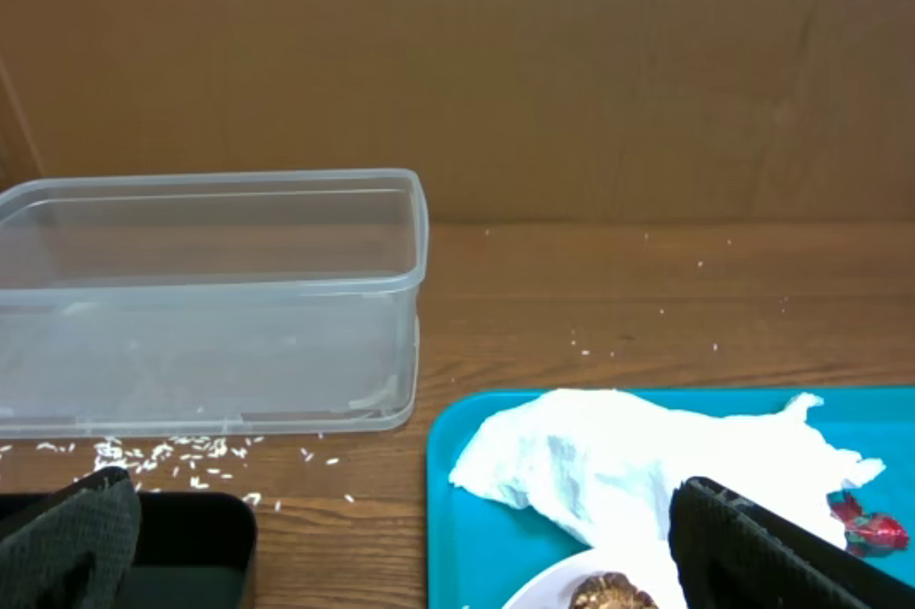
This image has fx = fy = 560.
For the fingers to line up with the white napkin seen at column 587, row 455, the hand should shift 8.5 centimetres right.
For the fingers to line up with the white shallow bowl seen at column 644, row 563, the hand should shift 10.2 centimetres right.
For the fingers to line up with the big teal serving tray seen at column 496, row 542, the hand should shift 4.3 centimetres right.
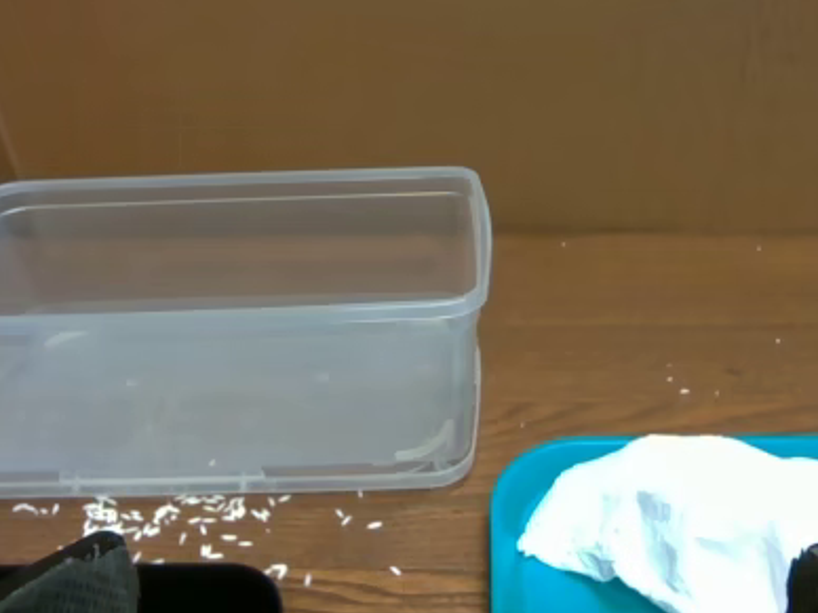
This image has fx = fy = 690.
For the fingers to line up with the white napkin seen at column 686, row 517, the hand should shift 8.5 centimetres right.
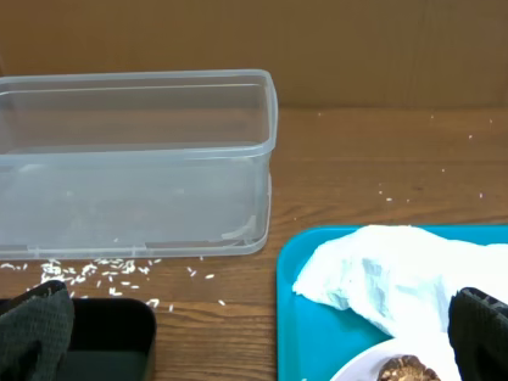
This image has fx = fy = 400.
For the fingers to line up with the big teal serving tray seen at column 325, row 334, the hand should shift 4.3 centimetres right.
